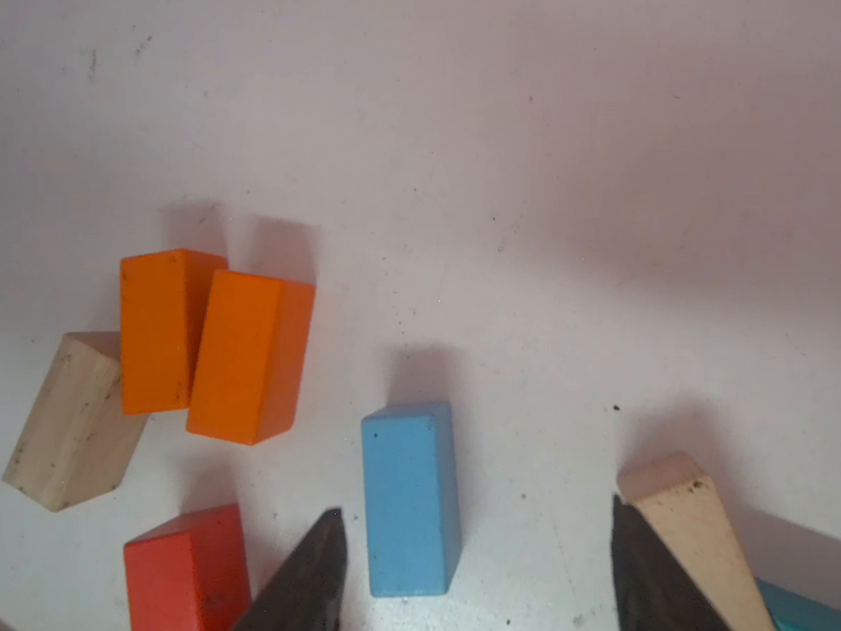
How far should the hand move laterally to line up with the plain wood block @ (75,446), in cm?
Left by 16.5 centimetres.
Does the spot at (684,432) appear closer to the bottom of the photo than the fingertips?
No.
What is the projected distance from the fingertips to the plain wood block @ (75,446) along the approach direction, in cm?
7.9 centimetres.
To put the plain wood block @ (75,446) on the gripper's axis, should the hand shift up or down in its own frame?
Down.
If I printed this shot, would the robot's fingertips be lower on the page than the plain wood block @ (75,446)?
Yes.
